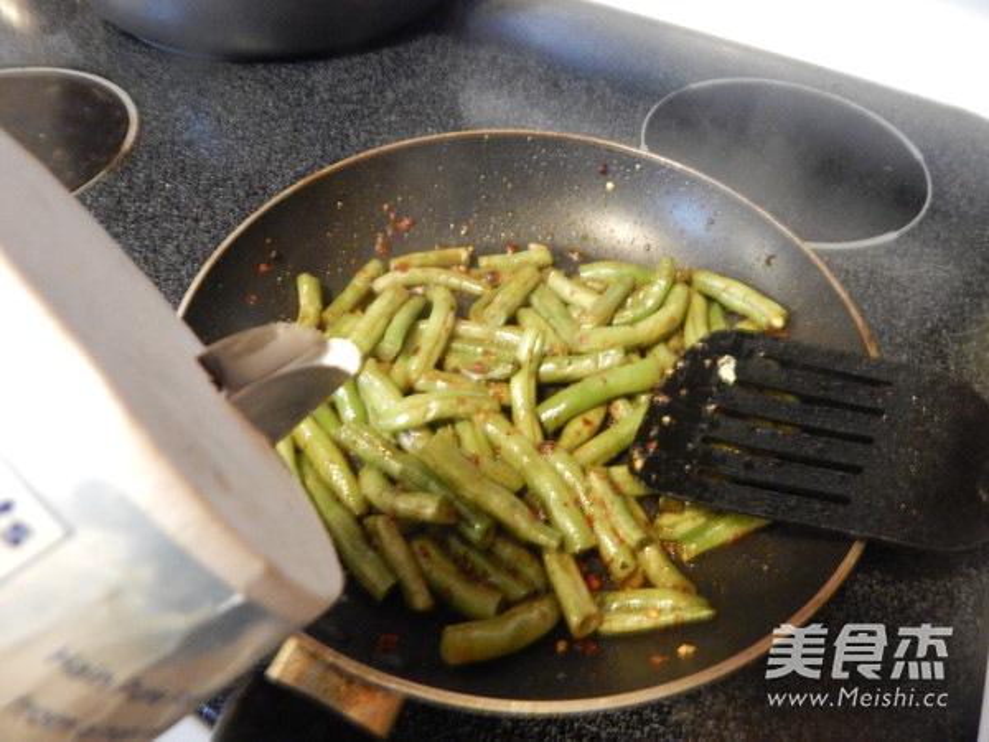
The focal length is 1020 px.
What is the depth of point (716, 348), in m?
0.42
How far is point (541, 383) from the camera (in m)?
0.47
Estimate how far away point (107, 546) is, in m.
0.22
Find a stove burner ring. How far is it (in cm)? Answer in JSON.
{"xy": [798, 157], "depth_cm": 56.0}
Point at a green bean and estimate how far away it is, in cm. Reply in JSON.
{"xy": [412, 475], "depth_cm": 42.5}
